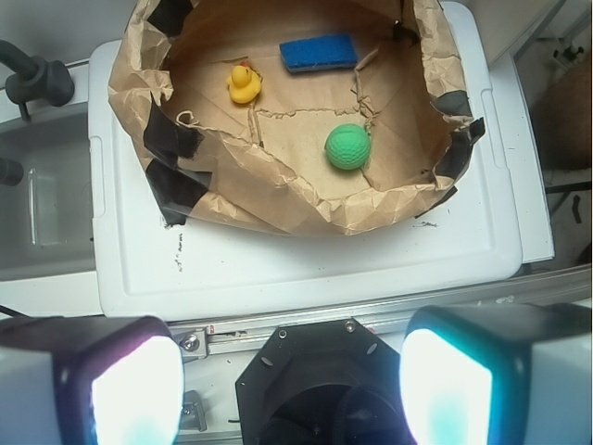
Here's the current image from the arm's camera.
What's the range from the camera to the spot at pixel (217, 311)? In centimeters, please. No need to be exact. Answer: 29 centimeters
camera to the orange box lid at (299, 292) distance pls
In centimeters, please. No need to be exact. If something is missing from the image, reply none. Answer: none
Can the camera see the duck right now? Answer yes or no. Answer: Yes
